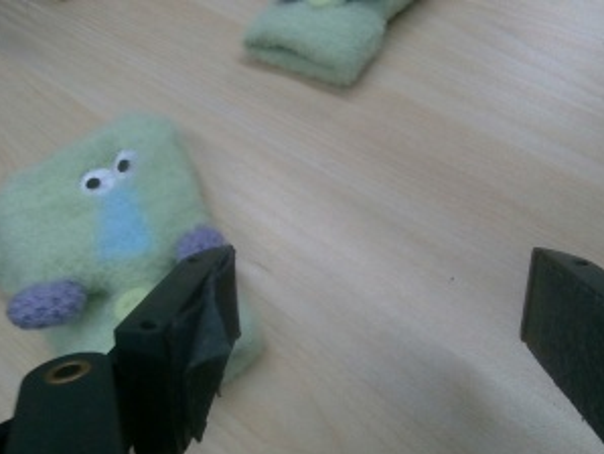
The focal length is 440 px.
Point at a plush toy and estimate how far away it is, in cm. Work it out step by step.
Location: (98, 217)
Opposite edges: (6, 291), (198, 191)
Size in pixels = sqrt((198 - 6)^2 + (291 - 191)^2) = 216 px
Real size: about 7.4 cm
Depth = focal length * real size / size in pixels = 440 * 7.4 / 216 = 15.1 cm
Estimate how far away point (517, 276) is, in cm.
14.8
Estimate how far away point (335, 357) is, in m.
0.139
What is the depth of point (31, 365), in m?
0.144
